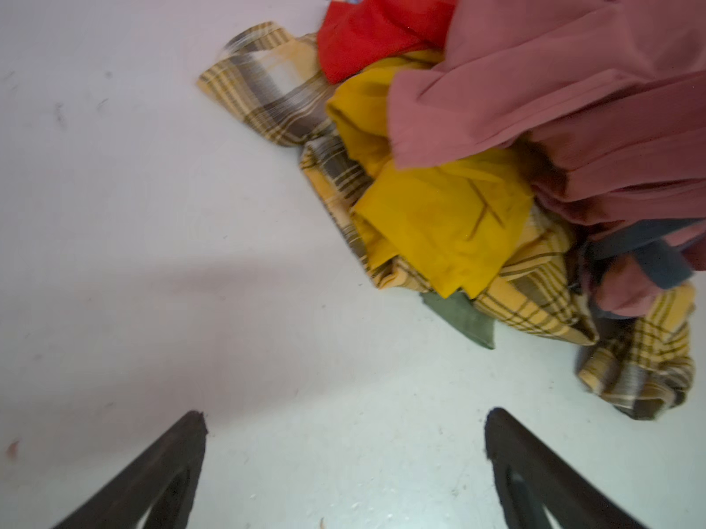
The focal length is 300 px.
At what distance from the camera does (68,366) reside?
0.523 ft

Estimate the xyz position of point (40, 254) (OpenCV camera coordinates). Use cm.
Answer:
(-18.8, -0.6, 17.2)

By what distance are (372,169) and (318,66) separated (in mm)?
126

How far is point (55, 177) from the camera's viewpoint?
0.620ft

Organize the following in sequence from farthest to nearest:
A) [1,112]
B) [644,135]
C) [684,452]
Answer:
1. [684,452]
2. [1,112]
3. [644,135]

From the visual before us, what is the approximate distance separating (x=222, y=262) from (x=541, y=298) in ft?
0.819

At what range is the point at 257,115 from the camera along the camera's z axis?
0.251 metres

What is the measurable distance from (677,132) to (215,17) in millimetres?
373

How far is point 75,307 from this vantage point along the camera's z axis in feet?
0.556

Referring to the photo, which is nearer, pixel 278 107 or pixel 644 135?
pixel 644 135

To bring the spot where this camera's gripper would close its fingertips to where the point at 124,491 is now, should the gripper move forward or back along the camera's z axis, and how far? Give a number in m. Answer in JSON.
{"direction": "back", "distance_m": 0.030}

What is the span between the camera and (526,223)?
26.3cm

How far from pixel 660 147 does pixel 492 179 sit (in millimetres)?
98

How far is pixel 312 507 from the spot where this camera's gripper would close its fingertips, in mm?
121

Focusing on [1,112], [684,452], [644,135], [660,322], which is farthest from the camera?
[684,452]

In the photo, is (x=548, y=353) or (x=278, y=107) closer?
(x=278, y=107)

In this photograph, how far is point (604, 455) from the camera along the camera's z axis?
0.266 meters

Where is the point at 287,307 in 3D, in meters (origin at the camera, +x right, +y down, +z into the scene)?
(-0.048, 0.029, 0.214)

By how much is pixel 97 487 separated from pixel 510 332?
0.306m

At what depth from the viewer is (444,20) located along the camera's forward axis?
0.254m

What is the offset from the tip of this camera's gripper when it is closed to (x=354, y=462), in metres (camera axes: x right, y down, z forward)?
(0.004, 0.071, 0.100)

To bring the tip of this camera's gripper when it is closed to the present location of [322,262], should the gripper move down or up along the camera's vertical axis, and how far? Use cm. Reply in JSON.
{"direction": "up", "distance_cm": 5.1}

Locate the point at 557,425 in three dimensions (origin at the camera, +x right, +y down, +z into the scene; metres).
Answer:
(0.174, 0.129, 0.260)

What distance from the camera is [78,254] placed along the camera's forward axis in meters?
0.179

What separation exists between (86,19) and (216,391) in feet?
1.000

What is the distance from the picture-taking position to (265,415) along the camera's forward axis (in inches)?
7.30

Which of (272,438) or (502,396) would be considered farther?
(502,396)
